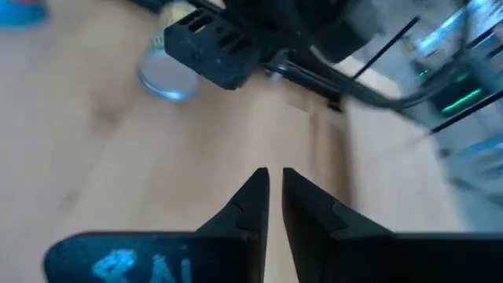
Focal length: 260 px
### how far is the blue can at <14, 12> off the gripper centerline, left or right? Tell me briefly.
Should be 253 millimeters left.

### In its own camera frame, must the tool tip rise or drop to point straight at the blue can at <14, 12>? Tell me briefly.
Up, in the image.

### If the gripper moves 80 millimeters in the direction it points, is it still short of the blue can at <14, 12>, or not? Answer yes or no.
Yes

